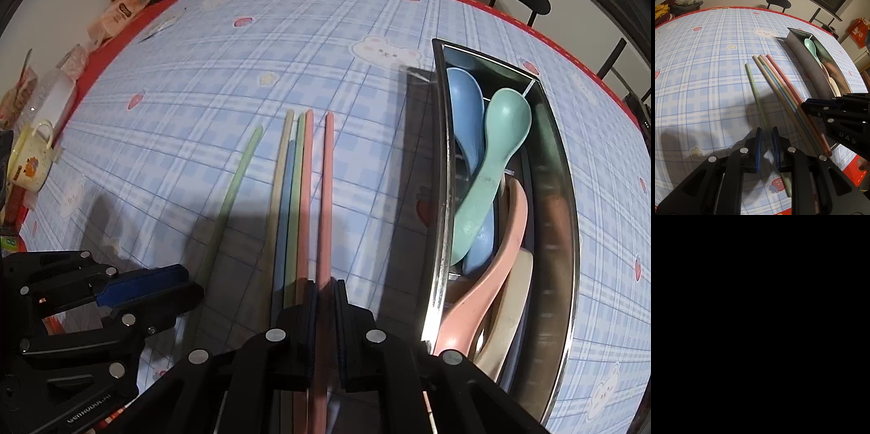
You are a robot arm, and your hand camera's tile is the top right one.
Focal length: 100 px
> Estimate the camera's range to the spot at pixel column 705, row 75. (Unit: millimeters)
137 millimeters
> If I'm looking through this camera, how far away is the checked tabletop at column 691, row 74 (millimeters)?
131 millimeters
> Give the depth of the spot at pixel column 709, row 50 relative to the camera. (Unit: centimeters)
15.3 centimeters
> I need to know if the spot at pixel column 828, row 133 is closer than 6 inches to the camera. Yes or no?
yes
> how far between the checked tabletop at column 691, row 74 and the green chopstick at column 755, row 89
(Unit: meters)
0.110 meters
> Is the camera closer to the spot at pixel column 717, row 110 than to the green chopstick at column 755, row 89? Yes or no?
yes
